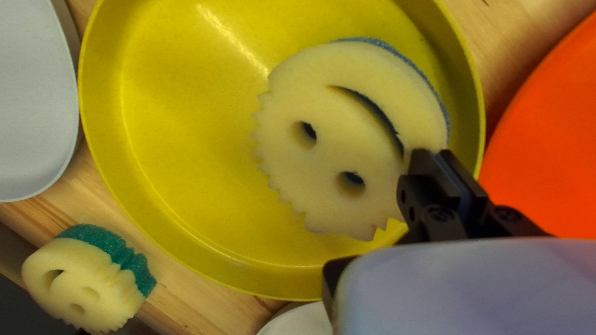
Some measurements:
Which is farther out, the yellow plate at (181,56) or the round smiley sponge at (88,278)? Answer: the round smiley sponge
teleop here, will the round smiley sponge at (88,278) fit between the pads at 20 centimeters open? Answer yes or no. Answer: yes
